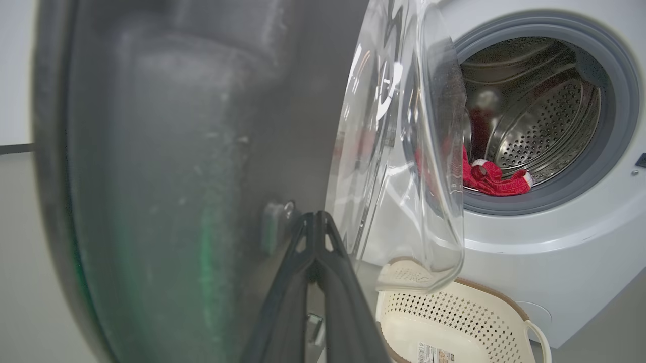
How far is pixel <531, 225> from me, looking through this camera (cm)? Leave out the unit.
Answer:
44.2
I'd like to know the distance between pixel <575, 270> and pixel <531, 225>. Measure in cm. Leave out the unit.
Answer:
11.2
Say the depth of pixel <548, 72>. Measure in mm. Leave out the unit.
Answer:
558
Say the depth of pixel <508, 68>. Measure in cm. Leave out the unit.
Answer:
57.1
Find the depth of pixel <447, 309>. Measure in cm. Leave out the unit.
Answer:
54.9
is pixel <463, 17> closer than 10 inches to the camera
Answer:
No.
